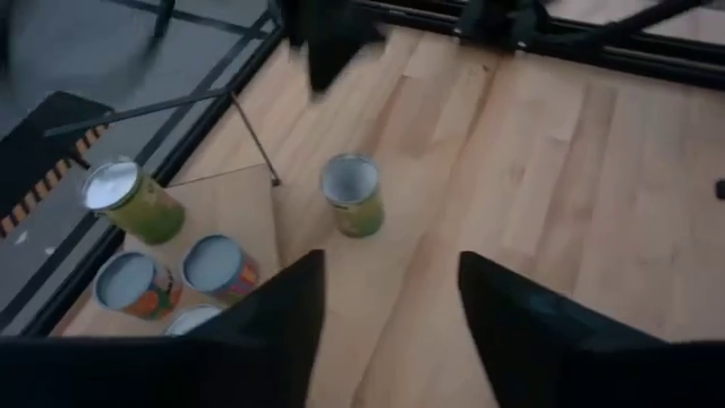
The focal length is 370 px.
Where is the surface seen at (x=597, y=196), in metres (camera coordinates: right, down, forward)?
(0.306, -0.014, 0.479)

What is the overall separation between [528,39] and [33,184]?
7.058ft

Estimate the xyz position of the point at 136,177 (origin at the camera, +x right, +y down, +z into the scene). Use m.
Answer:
(-0.245, -0.032, 0.390)

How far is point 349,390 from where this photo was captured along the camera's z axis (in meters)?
0.400

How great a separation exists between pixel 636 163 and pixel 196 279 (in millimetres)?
572

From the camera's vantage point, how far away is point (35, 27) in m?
2.331

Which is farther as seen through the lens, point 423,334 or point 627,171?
point 627,171

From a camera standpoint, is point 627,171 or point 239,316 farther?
point 627,171

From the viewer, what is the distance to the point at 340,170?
423mm

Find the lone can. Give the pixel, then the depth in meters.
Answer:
(354,195), 0.407 meters

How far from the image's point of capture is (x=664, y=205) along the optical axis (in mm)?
464

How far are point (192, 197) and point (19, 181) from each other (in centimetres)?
187.7

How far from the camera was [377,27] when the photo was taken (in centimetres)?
24.0

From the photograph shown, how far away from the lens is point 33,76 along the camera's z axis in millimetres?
2100

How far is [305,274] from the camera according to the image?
0.086 metres

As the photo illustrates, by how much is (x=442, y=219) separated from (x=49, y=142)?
2.192m

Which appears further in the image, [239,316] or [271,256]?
[271,256]

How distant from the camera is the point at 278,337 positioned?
0.204 feet
